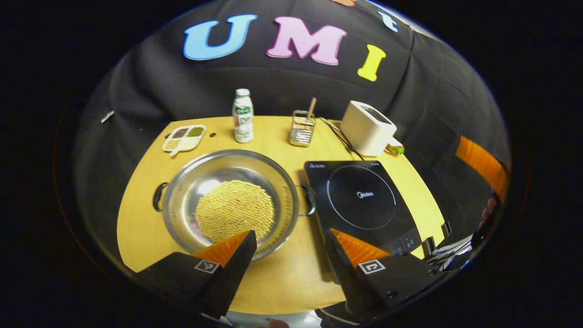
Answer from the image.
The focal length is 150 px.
The pot at (230, 203) appears at a camera distance of 31 cm.
The camera is separated from point (270, 73) by 55 cm.
Relative to the camera, the cooktop at (362, 201) sits at a depth of 29 cm.
The z-distance from the camera to point (386, 212) is 27 cm.
